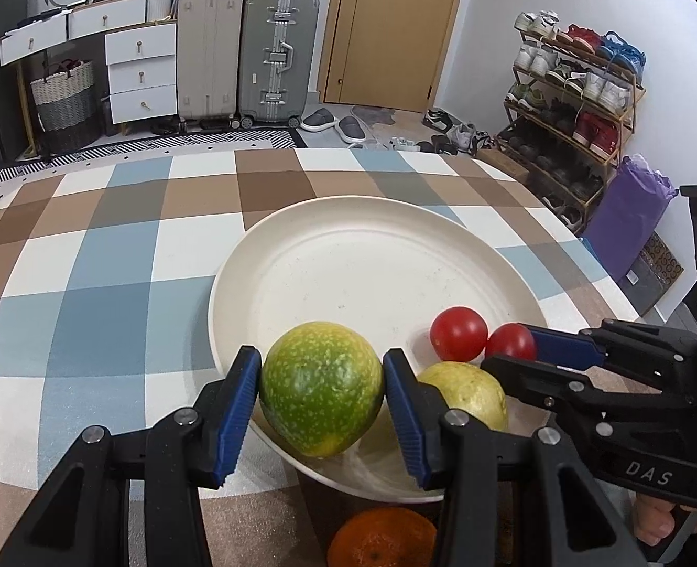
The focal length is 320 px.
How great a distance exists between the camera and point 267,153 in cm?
35.2

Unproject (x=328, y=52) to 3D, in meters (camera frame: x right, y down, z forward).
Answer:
(-0.106, -1.590, 1.807)

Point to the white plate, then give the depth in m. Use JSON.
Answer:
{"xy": [357, 236], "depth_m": 0.258}

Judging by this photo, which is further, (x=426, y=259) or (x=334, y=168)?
(x=334, y=168)

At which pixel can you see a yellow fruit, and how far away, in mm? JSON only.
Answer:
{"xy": [467, 394], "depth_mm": 124}

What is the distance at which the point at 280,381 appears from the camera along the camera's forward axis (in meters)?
0.107

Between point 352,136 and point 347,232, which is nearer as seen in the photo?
point 347,232

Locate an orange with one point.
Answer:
(381, 554)

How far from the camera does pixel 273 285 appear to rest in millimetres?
208

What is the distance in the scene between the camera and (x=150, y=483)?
1.93 inches

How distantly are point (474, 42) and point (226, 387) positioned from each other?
271.9 centimetres

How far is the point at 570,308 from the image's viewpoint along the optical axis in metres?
0.271

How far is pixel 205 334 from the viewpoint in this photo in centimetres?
18.1

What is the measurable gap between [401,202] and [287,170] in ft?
0.466

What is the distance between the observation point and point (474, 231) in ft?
1.055

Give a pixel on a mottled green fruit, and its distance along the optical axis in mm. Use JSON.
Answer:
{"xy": [321, 395], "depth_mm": 104}

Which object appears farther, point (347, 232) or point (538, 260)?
point (538, 260)

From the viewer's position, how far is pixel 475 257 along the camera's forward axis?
0.252m

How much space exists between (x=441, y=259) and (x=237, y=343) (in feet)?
0.577

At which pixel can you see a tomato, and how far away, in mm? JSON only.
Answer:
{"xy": [457, 333], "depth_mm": 181}

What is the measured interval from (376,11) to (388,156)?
2107 mm

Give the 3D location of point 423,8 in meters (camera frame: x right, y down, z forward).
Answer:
(0.608, -1.999, 1.676)
